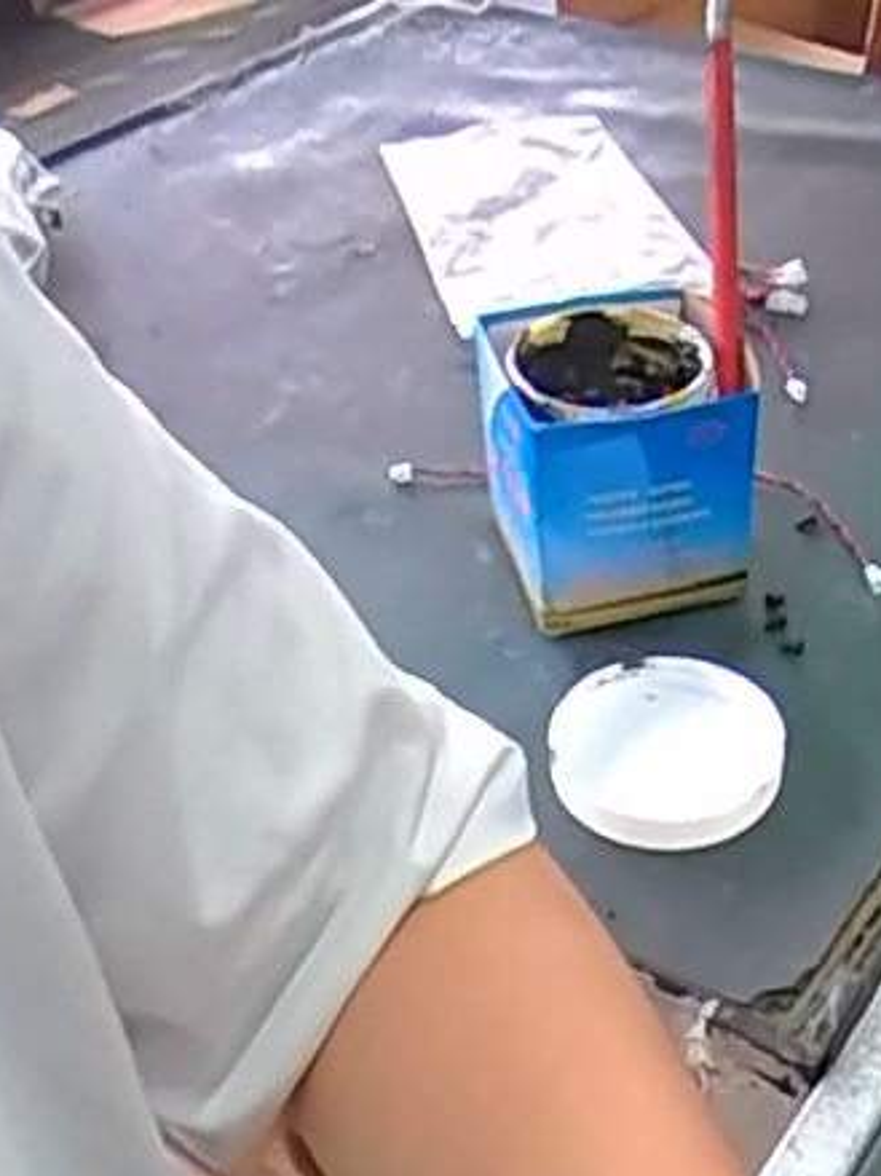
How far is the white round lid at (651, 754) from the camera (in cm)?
56.9
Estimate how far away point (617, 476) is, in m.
0.584
